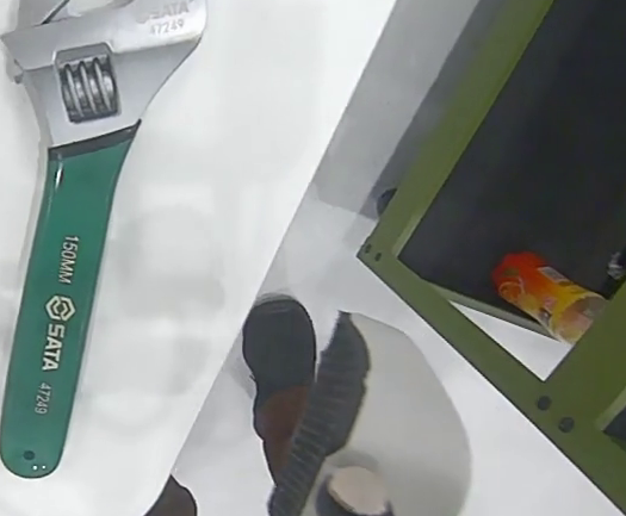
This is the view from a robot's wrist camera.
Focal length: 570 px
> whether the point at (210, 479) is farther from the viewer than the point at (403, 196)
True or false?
true
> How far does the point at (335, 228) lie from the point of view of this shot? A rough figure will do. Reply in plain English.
Looking through the camera, the point at (335, 228) is about 86 centimeters away.
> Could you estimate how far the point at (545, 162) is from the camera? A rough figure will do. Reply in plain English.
The point at (545, 162) is at a depth of 79 centimeters.
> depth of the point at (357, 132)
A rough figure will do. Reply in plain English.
The camera sees the point at (357, 132) at a depth of 82 centimeters.
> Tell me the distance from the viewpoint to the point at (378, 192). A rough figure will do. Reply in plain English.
The distance between the lens and the point at (378, 192) is 86 centimeters.
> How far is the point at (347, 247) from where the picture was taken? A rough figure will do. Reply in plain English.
The point at (347, 247) appears at a camera distance of 88 centimeters.
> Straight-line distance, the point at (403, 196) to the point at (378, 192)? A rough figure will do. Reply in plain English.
A string stretched from the point at (403, 196) to the point at (378, 192) would measure 12 centimeters.
